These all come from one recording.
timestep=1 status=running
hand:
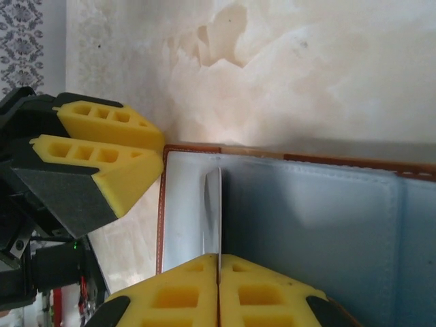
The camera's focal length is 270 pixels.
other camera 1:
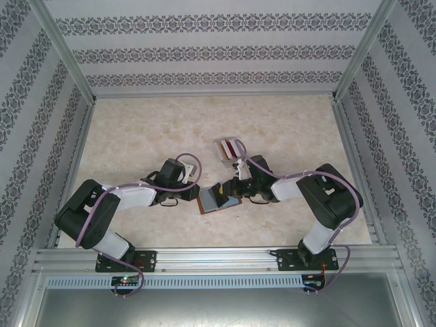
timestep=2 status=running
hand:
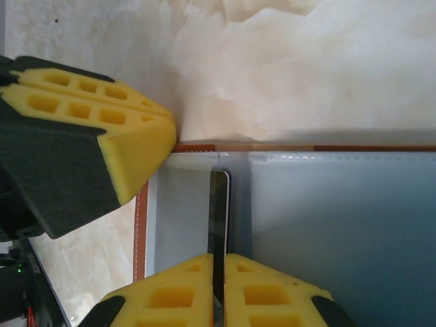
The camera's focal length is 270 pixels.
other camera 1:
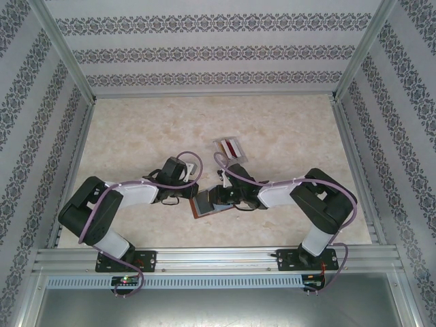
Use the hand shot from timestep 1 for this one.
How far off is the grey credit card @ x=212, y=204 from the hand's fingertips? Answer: approx. 0.033 metres
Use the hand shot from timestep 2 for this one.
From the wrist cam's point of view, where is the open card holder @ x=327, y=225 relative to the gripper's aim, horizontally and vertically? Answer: right 0.032 metres / up 0.022 metres
